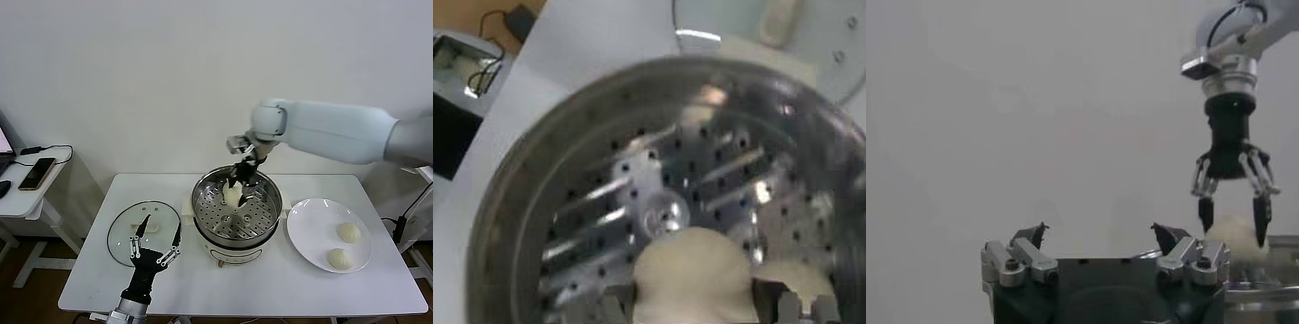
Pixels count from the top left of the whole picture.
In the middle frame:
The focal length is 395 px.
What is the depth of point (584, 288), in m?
0.316
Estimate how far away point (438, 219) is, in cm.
45.7
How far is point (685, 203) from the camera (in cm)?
32.9
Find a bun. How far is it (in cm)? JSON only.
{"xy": [685, 274], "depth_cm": 23.2}
